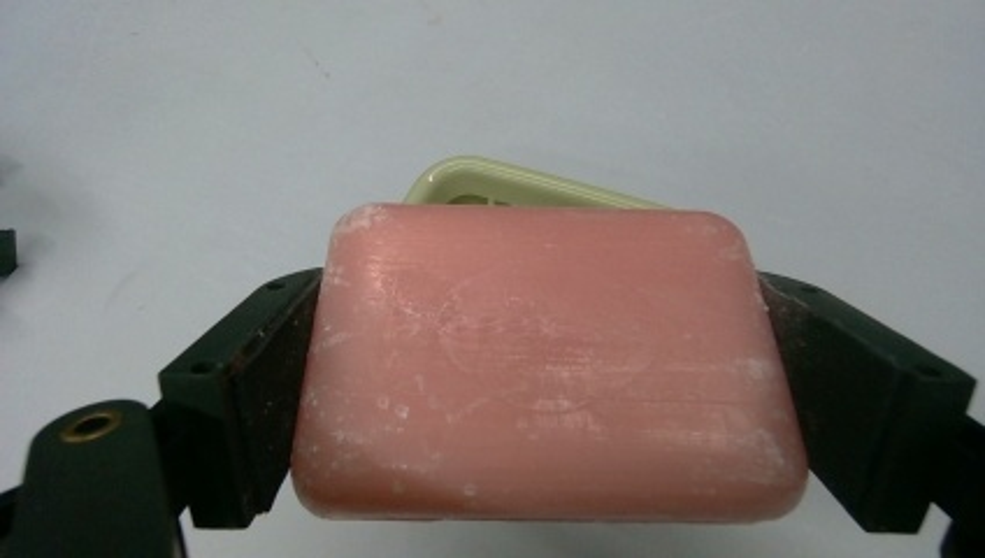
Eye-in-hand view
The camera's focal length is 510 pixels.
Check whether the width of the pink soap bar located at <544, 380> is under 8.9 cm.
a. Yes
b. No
a. Yes
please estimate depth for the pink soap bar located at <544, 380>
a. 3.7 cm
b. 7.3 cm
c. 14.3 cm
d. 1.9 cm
b. 7.3 cm
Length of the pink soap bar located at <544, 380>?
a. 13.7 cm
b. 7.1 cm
b. 7.1 cm
